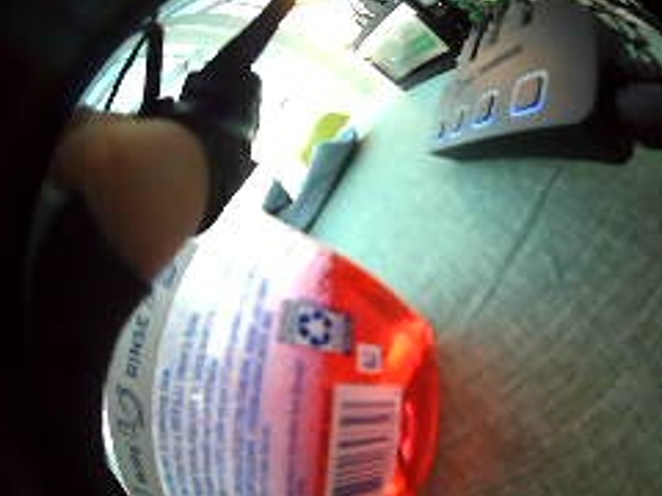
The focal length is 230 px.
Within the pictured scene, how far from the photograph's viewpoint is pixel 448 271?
7.7 centimetres

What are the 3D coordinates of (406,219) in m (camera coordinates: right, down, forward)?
(0.040, -0.016, 0.117)

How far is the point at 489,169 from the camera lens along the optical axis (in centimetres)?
7.3

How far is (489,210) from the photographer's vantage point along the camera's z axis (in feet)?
0.221

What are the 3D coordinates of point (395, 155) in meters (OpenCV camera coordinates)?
(0.047, -0.074, 0.164)

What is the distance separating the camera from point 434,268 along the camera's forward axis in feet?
0.275

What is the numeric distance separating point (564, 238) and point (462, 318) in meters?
0.042

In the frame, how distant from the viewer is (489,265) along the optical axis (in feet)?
0.197

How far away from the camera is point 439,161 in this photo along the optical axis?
108 mm

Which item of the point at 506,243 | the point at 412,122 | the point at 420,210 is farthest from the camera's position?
the point at 412,122

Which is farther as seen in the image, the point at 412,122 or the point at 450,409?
the point at 412,122

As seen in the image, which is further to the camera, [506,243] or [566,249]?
[506,243]

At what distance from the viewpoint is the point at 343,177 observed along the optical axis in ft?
0.887

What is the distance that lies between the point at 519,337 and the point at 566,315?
15mm

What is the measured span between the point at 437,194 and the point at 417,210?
0.014 m

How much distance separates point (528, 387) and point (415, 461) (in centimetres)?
4.0

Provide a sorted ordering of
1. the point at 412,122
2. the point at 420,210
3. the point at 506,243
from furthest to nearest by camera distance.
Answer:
the point at 412,122, the point at 420,210, the point at 506,243

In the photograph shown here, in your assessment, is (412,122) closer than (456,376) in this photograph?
No

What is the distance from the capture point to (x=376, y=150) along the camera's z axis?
213 mm

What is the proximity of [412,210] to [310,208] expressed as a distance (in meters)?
0.206

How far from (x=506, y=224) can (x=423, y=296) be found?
0.043m

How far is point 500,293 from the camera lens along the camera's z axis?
0.052 metres

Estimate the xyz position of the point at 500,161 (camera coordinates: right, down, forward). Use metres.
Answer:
(0.065, -0.039, 0.069)
